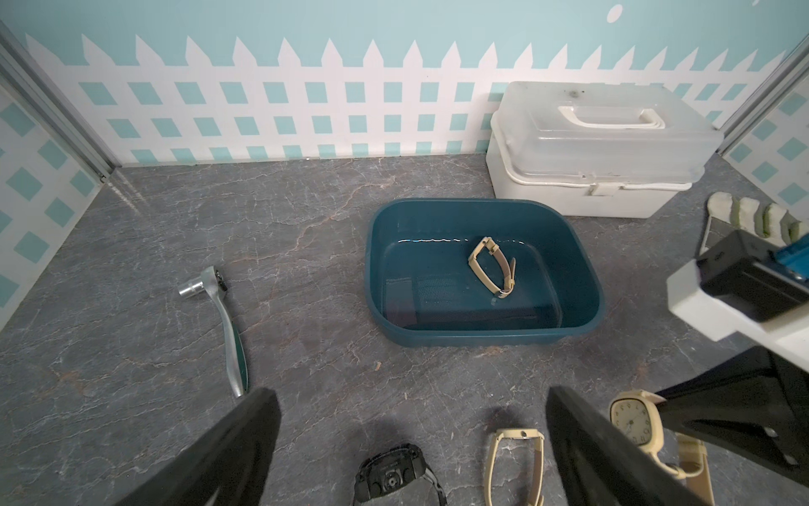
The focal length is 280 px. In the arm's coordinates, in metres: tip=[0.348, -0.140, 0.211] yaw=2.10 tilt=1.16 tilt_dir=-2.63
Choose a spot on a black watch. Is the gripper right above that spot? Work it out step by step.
Black watch: pixel (390, 474)
Spot straight below the gripper: (397, 455)
Error right in the picture ≈ -0.005 m
Error up in the picture ≈ -0.011 m
Picture right, in the arm's axes = (cos(yaw), sin(yaw)) = (cos(2.10), sin(2.10)) = (-0.505, 0.863)
Picture up, in the arm's axes = (-sin(yaw), cos(yaw)) = (-0.863, -0.505)
Move = error right * picture right + error up * picture up = -0.005 * (-0.505, 0.863) + (-0.011) * (-0.863, -0.505) = (0.012, 0.001) m
Target = tip + move = (0.348, -0.140) + (0.012, 0.001) = (0.360, -0.139) m
Length of the move = sqrt(0.012^2 + 0.001^2) = 0.012 m
Lined up (within 0.02 m)? 0.012 < 0.02, so yes
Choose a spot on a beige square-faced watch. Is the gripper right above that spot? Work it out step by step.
Beige square-faced watch: pixel (629, 416)
Spot straight below the gripper: (397, 455)
Error right in the picture ≈ 0.169 m
Error up in the picture ≈ 0.019 m
Picture right, in the arm's axes = (cos(yaw), sin(yaw)) = (cos(2.10), sin(2.10)) = (-0.505, 0.863)
Picture up, in the arm's axes = (-sin(yaw), cos(yaw)) = (-0.863, -0.505)
Move = error right * picture right + error up * picture up = 0.169 * (-0.505, 0.863) + 0.019 * (-0.863, -0.505) = (-0.102, 0.136) m
Target = tip + move = (0.348, -0.140) + (-0.102, 0.136) = (0.246, -0.004) m
Length of the move = sqrt((-0.102)^2 + 0.136^2) = 0.170 m
Lined up (within 0.02 m)? 0.170 >= 0.02, so no
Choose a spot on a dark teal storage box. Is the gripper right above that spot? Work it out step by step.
Dark teal storage box: pixel (438, 340)
Spot straight below the gripper: (397, 455)
Error right in the picture ≈ 0.036 m
Error up in the picture ≈ 0.084 m
Picture right, in the arm's axes = (cos(yaw), sin(yaw)) = (cos(2.10), sin(2.10)) = (-0.505, 0.863)
Picture up, in the arm's axes = (-sin(yaw), cos(yaw)) = (-0.863, -0.505)
Move = error right * picture right + error up * picture up = 0.036 * (-0.505, 0.863) + 0.084 * (-0.863, -0.505) = (-0.091, -0.011) m
Target = tip + move = (0.348, -0.140) + (-0.091, -0.011) = (0.257, -0.151) m
Length of the move = sqrt((-0.091)^2 + (-0.011)^2) = 0.092 m
Lined up (within 0.02 m)? 0.092 >= 0.02, so no
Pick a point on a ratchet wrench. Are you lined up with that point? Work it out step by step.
Ratchet wrench: pixel (232, 344)
Spot straight below the gripper: (397, 455)
Error right in the picture ≈ -0.167 m
Error up in the picture ≈ 0.086 m
Picture right, in the arm's axes = (cos(yaw), sin(yaw)) = (cos(2.10), sin(2.10)) = (-0.505, 0.863)
Picture up, in the arm's axes = (-sin(yaw), cos(yaw)) = (-0.863, -0.505)
Move = error right * picture right + error up * picture up = -0.167 * (-0.505, 0.863) + 0.086 * (-0.863, -0.505) = (0.010, -0.188) m
Target = tip + move = (0.348, -0.140) + (0.010, -0.188) = (0.358, -0.328) m
Length of the move = sqrt(0.010^2 + (-0.188)^2) = 0.188 m
Lined up (within 0.02 m)? 0.188 >= 0.02, so no
